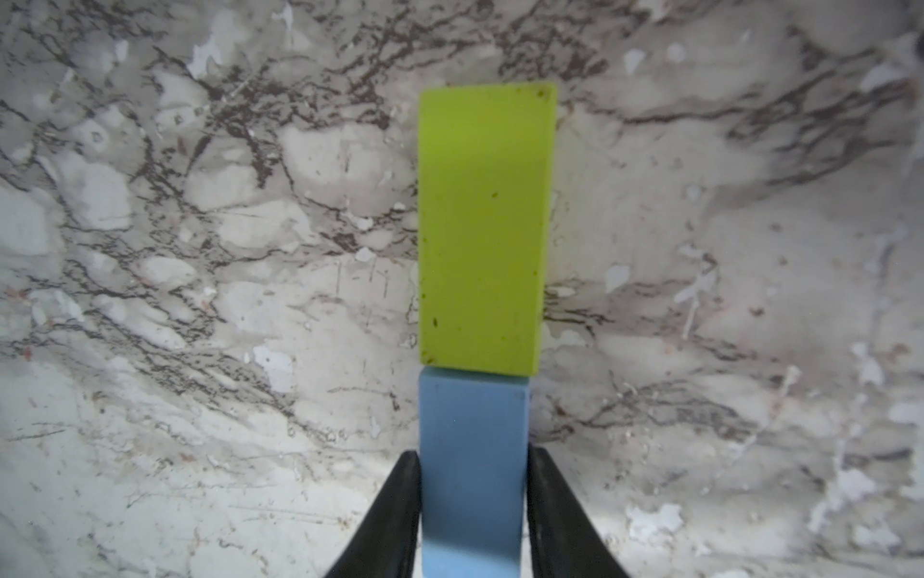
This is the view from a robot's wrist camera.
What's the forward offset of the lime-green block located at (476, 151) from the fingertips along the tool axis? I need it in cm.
1.4 centimetres
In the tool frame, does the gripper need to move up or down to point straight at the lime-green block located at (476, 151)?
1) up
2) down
1
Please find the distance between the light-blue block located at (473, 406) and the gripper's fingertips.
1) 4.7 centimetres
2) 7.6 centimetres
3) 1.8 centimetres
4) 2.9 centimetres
4
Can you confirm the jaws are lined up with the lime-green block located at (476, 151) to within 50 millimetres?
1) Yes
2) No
2
